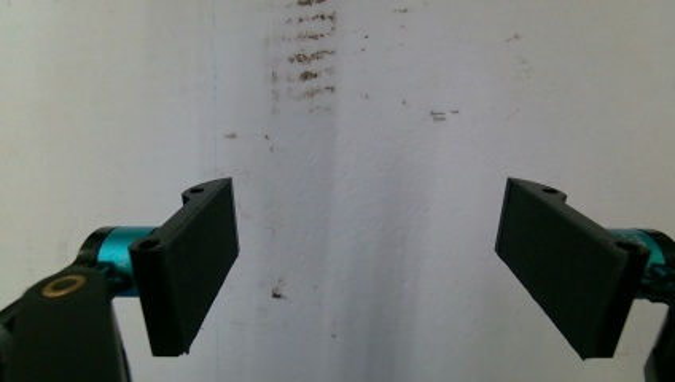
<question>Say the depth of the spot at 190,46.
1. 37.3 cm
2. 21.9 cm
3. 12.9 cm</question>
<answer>2</answer>
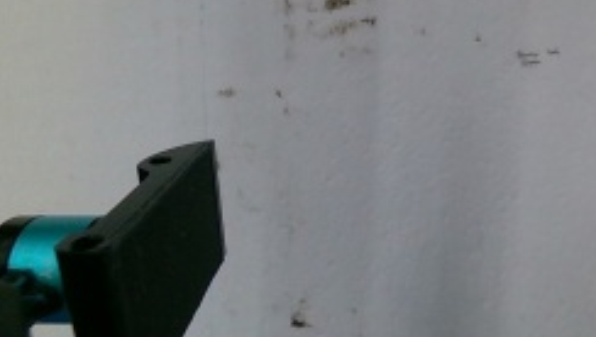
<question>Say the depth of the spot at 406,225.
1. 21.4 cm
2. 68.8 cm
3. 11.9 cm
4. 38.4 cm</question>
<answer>1</answer>
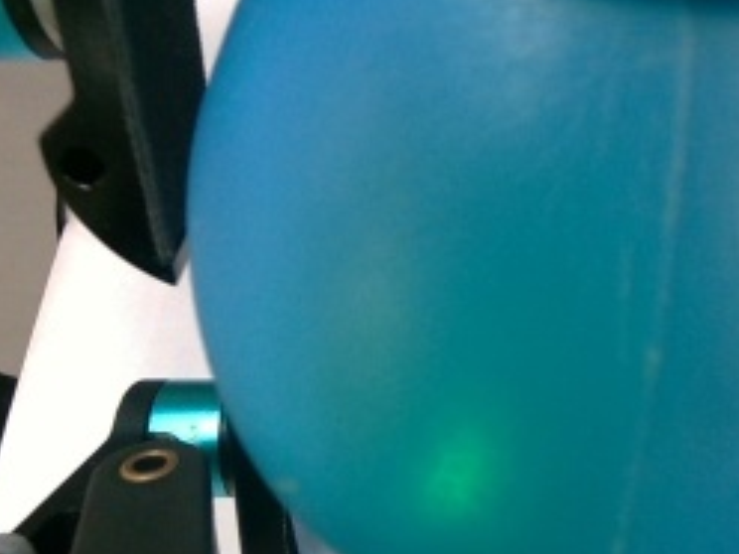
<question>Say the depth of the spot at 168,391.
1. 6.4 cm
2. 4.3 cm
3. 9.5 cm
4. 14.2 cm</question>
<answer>3</answer>
